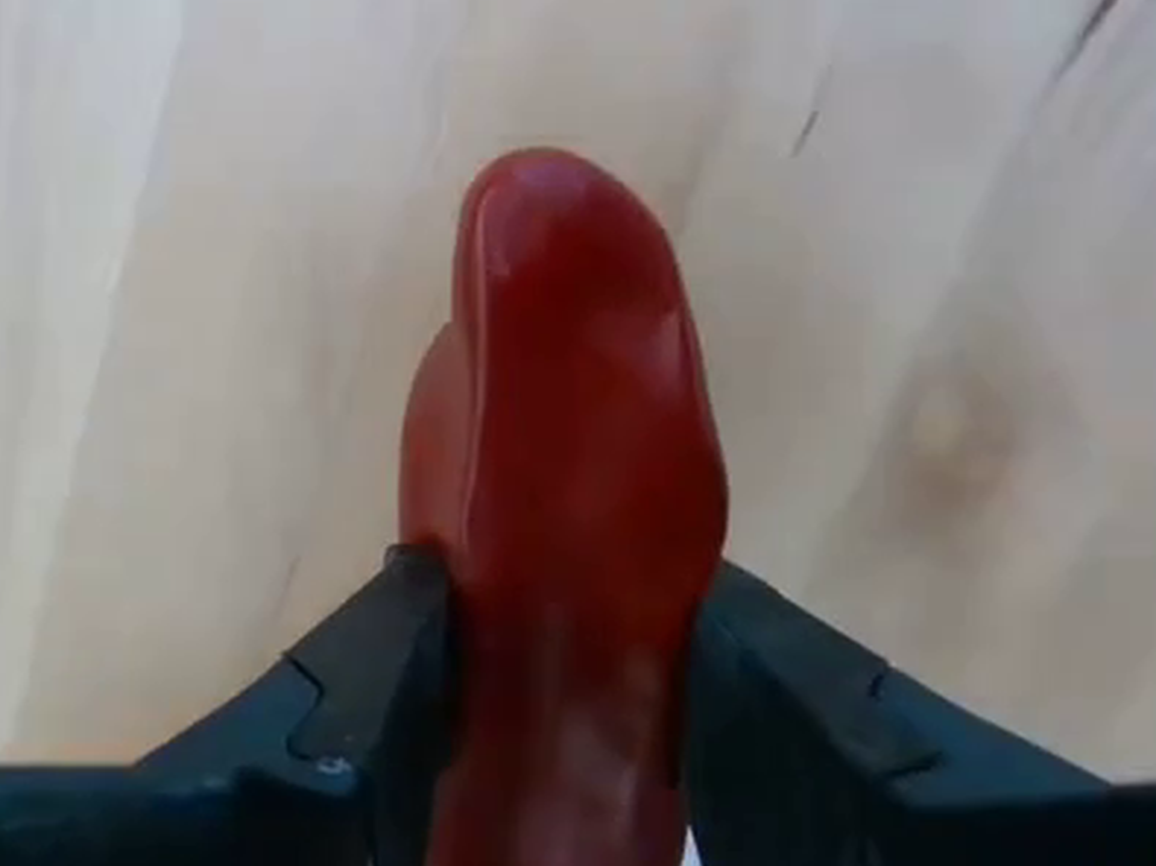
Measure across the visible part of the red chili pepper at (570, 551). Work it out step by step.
Physical size ≈ 2.8 cm
Edge pixels: (437, 551), (721, 551)
Size in the image = 721 − 437 = 284 px
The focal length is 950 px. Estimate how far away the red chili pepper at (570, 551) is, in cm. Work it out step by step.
Distance from the camera = focal length × physical size / size in the image = 950 × 2.8 / 284 = 9.4 cm
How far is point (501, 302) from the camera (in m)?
0.09
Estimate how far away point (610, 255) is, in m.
0.09
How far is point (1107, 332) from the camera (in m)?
0.16
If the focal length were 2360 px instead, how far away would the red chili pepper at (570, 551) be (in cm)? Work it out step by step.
Distance from the camera = focal length × physical size / size in the image = 2360 × 2.8 / 284 = 23.3 cm
